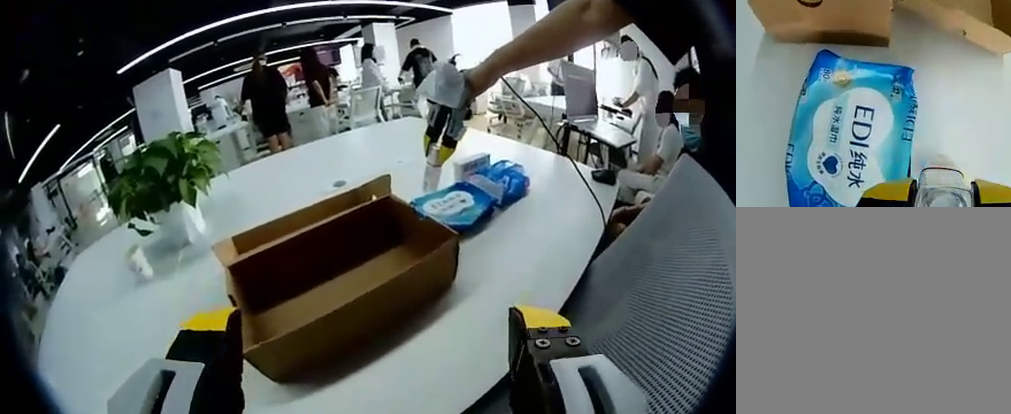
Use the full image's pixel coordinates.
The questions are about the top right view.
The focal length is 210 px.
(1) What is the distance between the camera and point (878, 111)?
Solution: around 0.195 meters
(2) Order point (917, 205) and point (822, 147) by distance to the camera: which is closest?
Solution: point (917, 205)
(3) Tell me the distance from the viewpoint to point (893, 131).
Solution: around 0.191 meters
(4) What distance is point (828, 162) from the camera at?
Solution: around 0.186 meters
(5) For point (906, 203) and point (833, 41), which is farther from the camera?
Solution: point (833, 41)
